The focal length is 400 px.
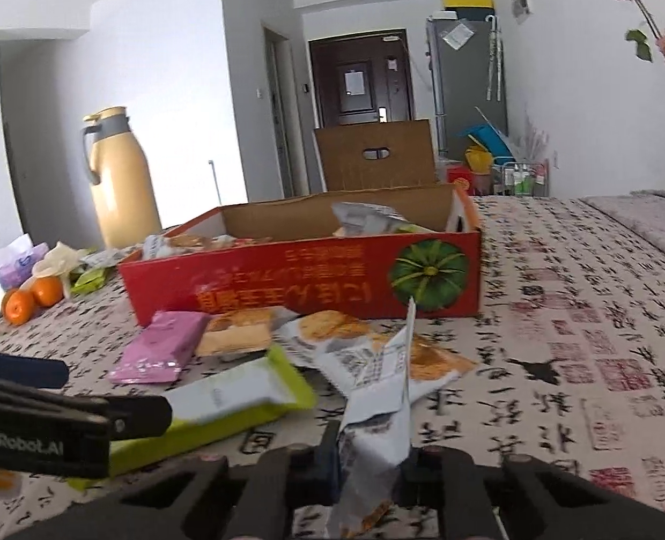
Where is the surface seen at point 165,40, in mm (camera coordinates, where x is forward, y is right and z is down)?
(2580, -1325, -1858)

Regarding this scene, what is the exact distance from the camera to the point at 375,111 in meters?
4.596

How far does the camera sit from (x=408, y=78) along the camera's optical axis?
4361 millimetres

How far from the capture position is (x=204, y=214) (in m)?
0.509

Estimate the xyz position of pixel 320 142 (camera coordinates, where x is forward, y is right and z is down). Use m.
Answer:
(1.274, -0.043, -0.423)

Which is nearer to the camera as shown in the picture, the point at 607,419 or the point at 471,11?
the point at 607,419

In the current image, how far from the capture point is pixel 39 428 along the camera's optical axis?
0.083 metres

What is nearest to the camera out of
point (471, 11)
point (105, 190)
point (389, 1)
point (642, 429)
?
point (642, 429)

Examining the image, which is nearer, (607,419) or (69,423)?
(69,423)

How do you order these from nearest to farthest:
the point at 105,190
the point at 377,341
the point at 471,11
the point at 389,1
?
the point at 377,341 < the point at 105,190 < the point at 471,11 < the point at 389,1

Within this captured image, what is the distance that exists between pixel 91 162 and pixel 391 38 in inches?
177.14

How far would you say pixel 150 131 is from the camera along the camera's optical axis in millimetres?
2876

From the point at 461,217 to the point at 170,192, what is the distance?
121.25 inches

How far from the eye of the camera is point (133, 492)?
6.4 centimetres

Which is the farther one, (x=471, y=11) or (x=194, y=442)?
(x=471, y=11)

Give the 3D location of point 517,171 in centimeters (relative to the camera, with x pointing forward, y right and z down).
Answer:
(184.0, 91.6, -53.2)

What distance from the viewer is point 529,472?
6.9 centimetres

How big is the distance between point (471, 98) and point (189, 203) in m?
2.339

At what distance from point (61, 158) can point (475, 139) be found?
3.645 metres

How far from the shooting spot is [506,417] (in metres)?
0.187

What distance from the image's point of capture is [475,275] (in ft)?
0.919

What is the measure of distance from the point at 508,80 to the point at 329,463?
10.281 ft

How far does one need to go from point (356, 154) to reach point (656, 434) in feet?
4.054
